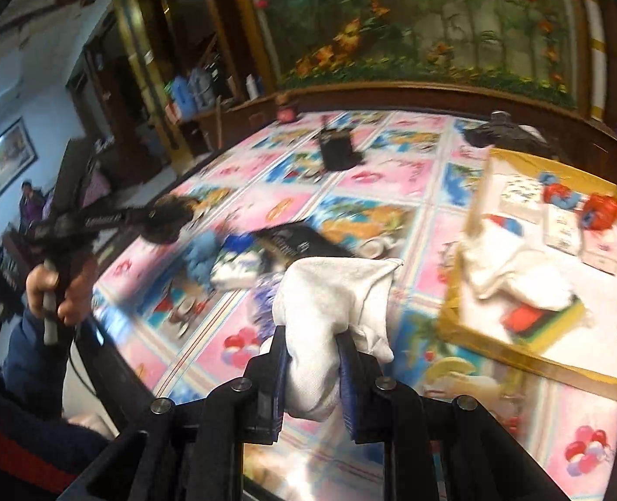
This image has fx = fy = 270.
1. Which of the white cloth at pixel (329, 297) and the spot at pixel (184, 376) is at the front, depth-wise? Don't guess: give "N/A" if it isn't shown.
white cloth at pixel (329, 297)
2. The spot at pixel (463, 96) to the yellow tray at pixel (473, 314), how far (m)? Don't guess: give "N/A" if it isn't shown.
1.238
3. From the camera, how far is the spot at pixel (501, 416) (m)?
0.125
